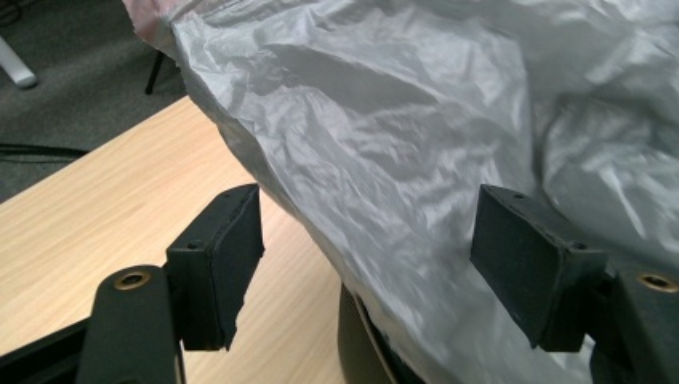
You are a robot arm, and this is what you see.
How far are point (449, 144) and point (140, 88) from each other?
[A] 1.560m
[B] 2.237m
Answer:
[A] 1.560m
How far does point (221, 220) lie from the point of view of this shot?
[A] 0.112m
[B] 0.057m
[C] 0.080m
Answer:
[C] 0.080m
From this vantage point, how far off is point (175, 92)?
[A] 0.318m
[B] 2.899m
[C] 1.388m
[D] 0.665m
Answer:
[C] 1.388m
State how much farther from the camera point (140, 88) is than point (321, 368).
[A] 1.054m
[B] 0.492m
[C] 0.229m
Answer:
[A] 1.054m
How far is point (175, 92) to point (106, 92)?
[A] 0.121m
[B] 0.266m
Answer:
[B] 0.266m
